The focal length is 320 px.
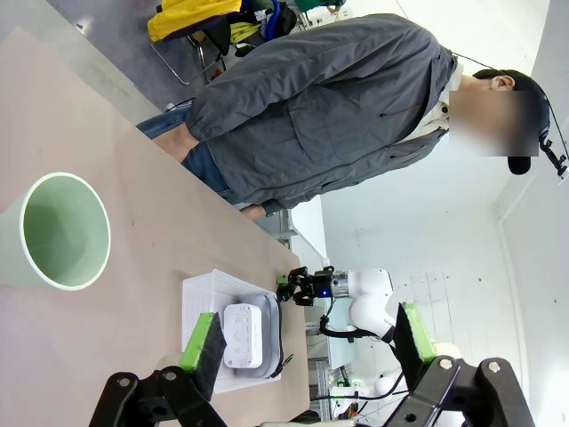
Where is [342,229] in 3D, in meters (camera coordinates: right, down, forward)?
(0.689, 0.138, 3.816)

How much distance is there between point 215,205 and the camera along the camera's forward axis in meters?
0.73

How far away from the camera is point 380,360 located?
3.05m

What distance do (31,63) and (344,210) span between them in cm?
340.8

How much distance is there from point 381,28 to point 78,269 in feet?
2.10

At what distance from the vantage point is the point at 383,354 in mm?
3062

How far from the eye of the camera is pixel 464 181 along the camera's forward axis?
2920 millimetres

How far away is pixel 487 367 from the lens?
0.08m

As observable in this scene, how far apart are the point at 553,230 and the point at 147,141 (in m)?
3.03

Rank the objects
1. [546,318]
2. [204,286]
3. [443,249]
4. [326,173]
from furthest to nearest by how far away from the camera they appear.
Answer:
[443,249], [546,318], [326,173], [204,286]

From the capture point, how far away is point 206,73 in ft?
8.19

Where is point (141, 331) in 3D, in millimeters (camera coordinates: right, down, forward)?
(-220, 173, 441)

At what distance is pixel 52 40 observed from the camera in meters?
1.03

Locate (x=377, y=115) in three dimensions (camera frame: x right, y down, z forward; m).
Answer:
(0.199, -0.222, 0.651)

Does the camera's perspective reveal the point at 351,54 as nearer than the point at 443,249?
Yes

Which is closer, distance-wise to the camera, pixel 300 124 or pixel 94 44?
pixel 300 124

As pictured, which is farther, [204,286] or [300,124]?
[300,124]

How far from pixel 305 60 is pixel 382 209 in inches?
121.34

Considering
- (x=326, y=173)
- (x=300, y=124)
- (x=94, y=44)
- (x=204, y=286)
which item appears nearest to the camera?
(x=204, y=286)

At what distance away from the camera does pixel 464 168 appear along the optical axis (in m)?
2.77

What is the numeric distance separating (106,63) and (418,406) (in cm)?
188.1

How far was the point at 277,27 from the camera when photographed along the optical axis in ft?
7.54

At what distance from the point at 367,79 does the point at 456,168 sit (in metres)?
2.65
